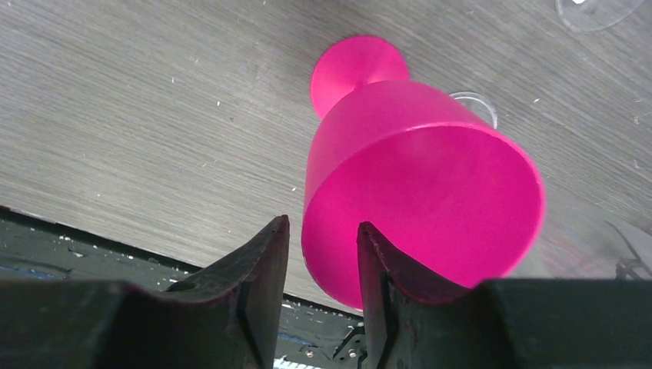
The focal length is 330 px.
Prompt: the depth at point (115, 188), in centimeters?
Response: approximately 28 centimeters

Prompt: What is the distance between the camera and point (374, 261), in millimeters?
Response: approximately 97 millimeters

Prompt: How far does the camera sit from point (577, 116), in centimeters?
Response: approximately 27 centimeters

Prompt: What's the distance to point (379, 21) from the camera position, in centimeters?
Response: approximately 23 centimeters

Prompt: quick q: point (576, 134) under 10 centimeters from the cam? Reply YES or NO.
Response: NO

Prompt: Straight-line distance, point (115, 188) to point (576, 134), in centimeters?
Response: approximately 40 centimeters

